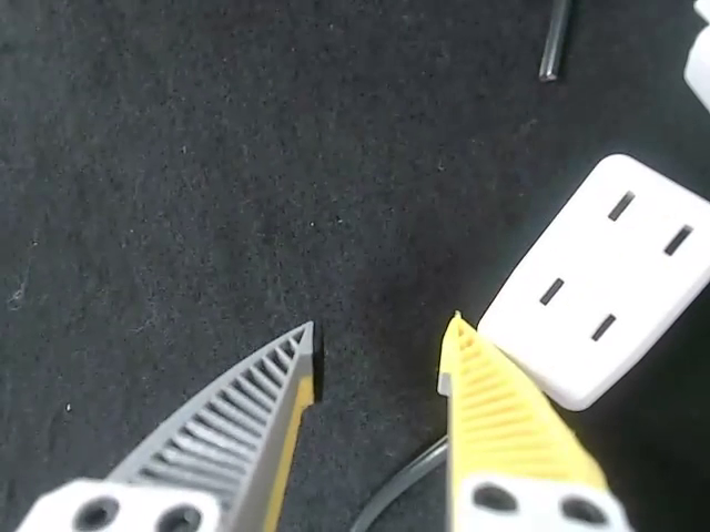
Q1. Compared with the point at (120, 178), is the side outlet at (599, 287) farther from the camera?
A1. Nope.

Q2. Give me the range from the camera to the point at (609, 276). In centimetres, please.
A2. 9 centimetres.

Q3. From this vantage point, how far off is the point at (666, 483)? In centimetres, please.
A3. 9 centimetres.

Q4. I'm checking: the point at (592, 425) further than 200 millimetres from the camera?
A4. Nope.

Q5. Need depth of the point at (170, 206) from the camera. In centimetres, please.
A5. 14 centimetres.

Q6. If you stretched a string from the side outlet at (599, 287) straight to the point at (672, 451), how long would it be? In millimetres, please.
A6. 32 millimetres.

